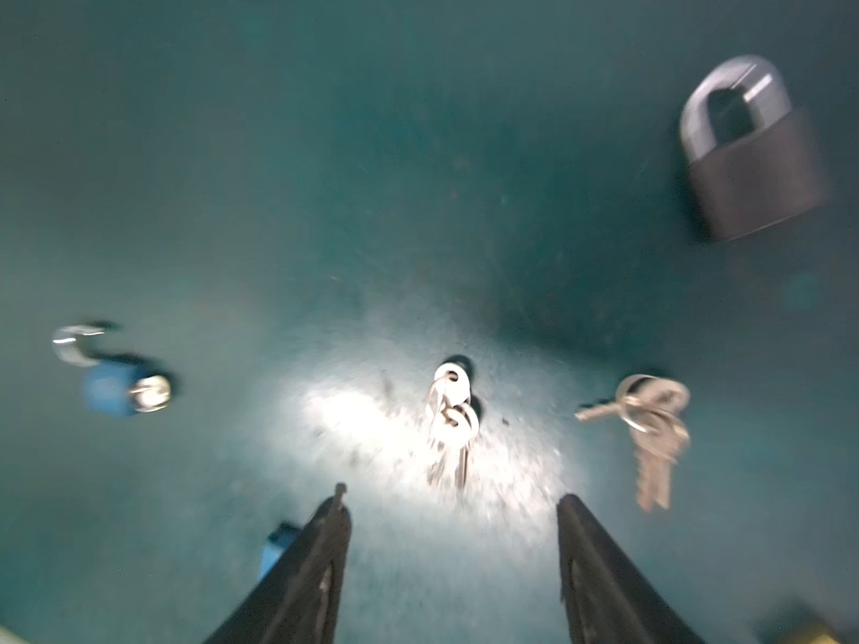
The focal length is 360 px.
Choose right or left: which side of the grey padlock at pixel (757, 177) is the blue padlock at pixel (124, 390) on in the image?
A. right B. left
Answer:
B
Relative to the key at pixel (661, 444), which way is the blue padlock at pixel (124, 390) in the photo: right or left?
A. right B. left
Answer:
B
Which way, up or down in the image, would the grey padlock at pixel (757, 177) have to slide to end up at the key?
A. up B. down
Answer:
B
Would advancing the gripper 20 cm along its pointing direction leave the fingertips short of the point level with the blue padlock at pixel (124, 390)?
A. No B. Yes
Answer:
A
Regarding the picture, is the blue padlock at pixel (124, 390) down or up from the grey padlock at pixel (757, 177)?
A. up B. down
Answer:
B
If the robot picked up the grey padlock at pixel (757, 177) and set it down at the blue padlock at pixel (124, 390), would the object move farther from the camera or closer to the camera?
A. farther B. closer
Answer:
A
